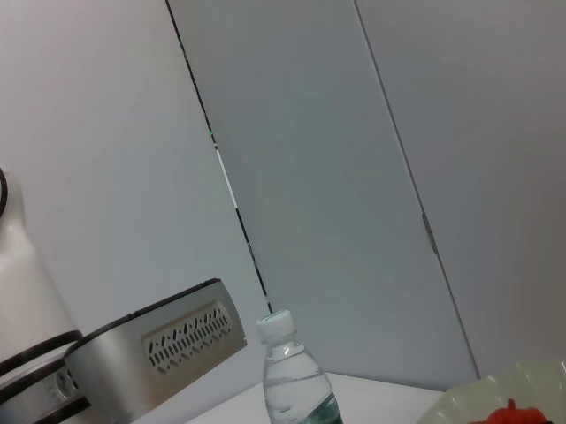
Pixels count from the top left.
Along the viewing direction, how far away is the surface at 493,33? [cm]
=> Estimated at 46.4 centimetres.
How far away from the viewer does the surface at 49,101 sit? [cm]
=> 80.3 centimetres or so.
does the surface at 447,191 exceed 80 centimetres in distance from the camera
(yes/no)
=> no
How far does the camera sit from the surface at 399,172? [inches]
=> Depth: 23.5 inches.
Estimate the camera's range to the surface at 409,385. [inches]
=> I'd say 27.2 inches.
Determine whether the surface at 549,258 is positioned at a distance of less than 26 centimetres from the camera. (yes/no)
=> no
